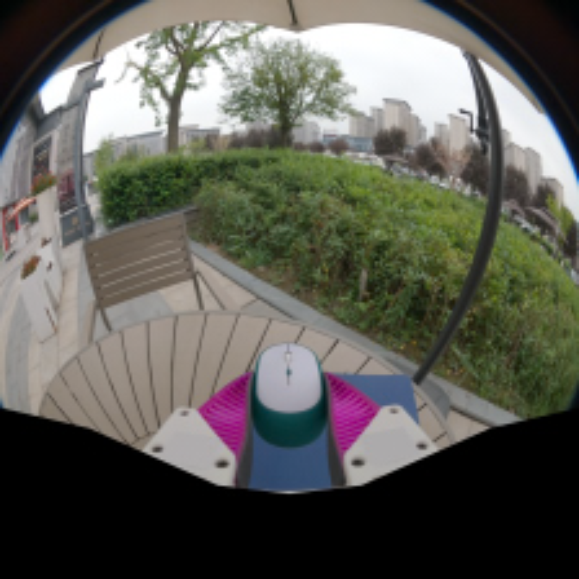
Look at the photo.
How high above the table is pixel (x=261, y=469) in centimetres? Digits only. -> 0.0
